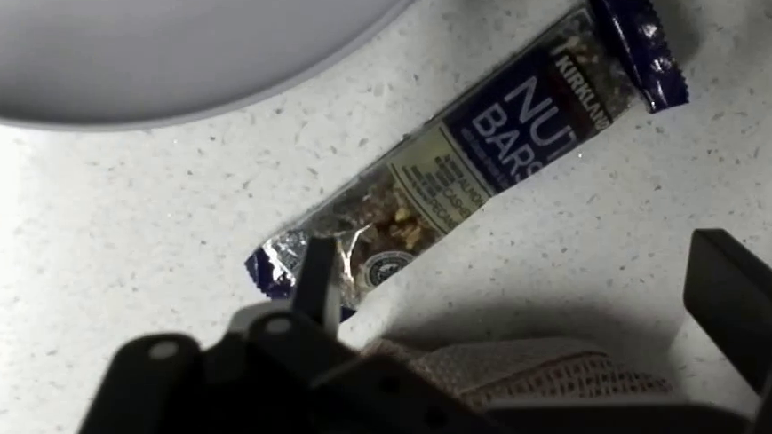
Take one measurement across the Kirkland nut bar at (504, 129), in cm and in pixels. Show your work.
Physical size ≈ 16.2 cm
Edge pixels: (255, 284), (663, 31)
Size in the image = √((663 − 255)² + (284 − 31)²) = 480 px
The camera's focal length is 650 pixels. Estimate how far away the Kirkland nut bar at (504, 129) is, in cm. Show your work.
Depth = focal length × physical size ÷ size in the image = 650 × 16.2 ÷ 480 = 21.9 cm
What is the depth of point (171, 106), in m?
0.20
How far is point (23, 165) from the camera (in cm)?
21.6
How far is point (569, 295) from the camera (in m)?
0.26
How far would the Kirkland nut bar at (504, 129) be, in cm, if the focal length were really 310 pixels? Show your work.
Depth = focal length × physical size ÷ size in the image = 310 × 16.2 ÷ 480 = 10.5 cm
